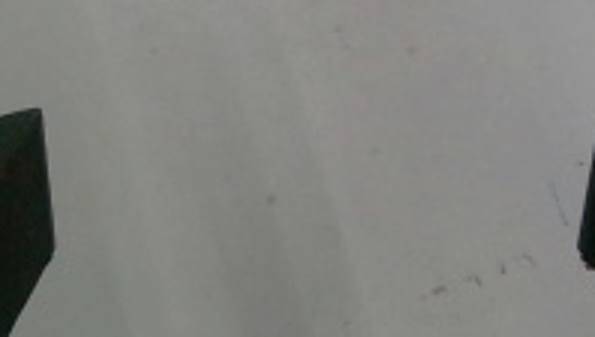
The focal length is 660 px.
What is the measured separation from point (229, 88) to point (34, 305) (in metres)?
0.086

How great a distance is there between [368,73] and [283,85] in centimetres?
2.7

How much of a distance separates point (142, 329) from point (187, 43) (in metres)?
0.087

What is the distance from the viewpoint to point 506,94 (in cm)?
21.0

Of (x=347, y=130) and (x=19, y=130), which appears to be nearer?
(x=19, y=130)

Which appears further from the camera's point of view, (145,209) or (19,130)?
(145,209)

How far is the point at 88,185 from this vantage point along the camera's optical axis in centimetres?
19.5

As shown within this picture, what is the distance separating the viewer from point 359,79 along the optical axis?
0.206 m

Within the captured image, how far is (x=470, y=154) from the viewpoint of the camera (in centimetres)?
20.7

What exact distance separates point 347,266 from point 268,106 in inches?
2.11

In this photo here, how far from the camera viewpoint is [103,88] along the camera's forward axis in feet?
0.649

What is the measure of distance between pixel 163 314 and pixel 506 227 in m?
0.107

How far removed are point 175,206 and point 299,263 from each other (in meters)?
0.041

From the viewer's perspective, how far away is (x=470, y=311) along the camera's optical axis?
203 mm

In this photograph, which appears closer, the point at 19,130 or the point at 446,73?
the point at 19,130

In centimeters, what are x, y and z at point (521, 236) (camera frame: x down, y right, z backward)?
(2.0, 6.8, -20.7)

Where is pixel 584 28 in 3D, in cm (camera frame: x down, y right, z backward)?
(-4.6, 9.3, -21.5)

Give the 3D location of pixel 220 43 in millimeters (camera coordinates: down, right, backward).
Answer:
(-39, -24, -203)

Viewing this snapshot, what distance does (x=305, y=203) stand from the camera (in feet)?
0.660

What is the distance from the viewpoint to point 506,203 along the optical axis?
207 mm

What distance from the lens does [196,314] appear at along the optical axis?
0.195m
